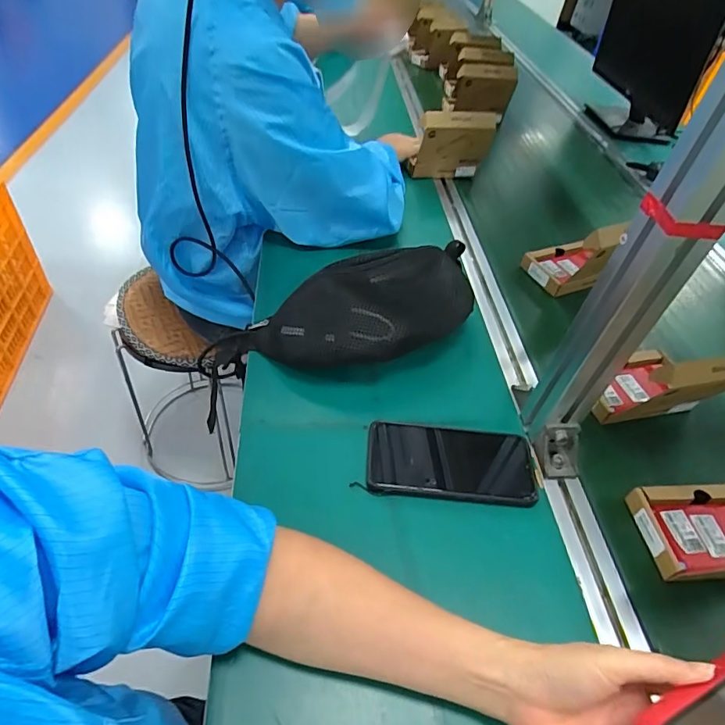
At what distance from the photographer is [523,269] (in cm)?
74.7

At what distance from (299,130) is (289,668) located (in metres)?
0.550

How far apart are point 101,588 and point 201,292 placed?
0.594 metres

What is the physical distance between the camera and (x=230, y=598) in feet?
0.961

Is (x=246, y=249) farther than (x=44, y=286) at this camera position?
No

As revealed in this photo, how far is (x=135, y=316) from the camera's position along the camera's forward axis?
0.898 metres

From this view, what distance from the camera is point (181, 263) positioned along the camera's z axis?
704 mm

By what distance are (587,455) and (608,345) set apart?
15.3 centimetres

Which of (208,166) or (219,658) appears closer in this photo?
(219,658)

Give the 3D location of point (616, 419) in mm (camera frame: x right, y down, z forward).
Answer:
(284, 63, 532)

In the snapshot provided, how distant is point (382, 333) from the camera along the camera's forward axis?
563 millimetres

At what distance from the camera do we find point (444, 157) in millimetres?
902

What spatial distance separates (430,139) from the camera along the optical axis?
0.863 m

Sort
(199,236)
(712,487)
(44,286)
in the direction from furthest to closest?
(44,286), (199,236), (712,487)

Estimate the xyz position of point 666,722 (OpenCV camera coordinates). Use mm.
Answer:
(172, 203, 269)

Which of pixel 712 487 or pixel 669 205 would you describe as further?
pixel 712 487

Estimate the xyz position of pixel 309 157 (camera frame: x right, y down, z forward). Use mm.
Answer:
(-64, -250, 578)

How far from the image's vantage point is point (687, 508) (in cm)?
45.5

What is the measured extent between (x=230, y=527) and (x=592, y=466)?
376mm

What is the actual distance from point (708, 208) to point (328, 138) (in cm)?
42.7

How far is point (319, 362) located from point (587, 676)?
35.1 centimetres

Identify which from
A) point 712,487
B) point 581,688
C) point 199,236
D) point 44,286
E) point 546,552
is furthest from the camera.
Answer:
point 44,286

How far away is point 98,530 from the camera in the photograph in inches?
8.54
